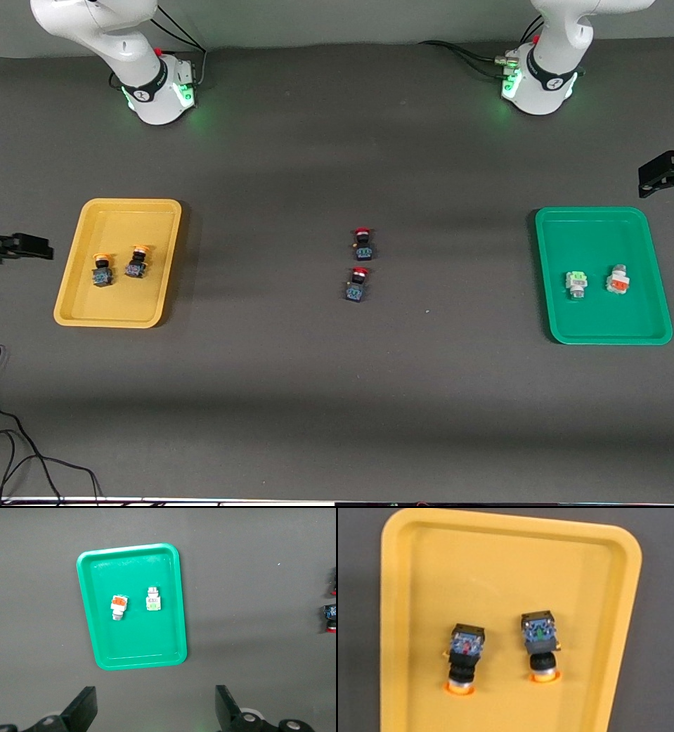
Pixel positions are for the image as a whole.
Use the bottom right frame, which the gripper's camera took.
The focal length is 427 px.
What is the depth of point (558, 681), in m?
0.476
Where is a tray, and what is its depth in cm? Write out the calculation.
Pixel: (496, 564)
Edges: (379, 641), (620, 664)
Size in the image = √((620 − 379)² + (664 − 641)²) = 242 px
Physical size ≈ 26.8 cm
Depth = focal length × physical size / size in the image = 427 × 26.8 / 242 = 47.3 cm
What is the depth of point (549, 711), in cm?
52.2
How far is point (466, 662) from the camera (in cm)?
47.0
